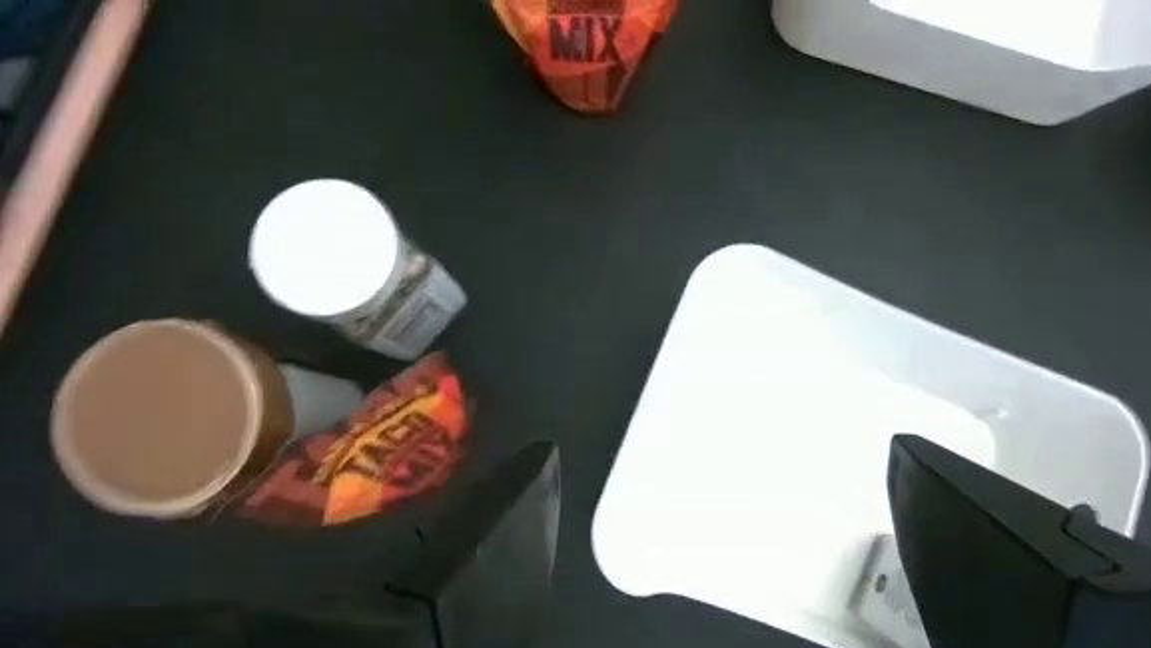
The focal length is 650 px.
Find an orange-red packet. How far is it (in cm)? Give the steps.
Location: (370, 457)
Edge pixels: (282, 525), (467, 400)
Size in the image = sqrt((467 - 282)^2 + (525 - 400)^2) = 223 px
Physical size: about 7.5 cm
Depth = focal length * physical size / size in the image = 650 * 7.5 / 223 = 21.9 cm
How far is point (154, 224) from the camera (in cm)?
30.4
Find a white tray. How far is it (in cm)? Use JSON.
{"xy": [800, 439], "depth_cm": 31.6}
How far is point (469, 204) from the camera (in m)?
0.318
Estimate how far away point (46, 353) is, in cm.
29.3
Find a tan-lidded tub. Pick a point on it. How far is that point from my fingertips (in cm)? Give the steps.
Where the fingertips would meet: at (703, 473), depth: about 10.9 cm
Tan-lidded tub: at (154, 415), depth: about 18.6 cm
Forward = object depth - fingertip depth = 18.6 - 10.9 = 7.7 cm
Right of the fingertips: about -15.1 cm
Down from the fingertips: about -0.3 cm
Straight-line distance = sqrt(forward^2 + right^2 + down^2) = sqrt(7.7^2 + (-15.1)^2 + (-0.3)^2) = 17.0 cm
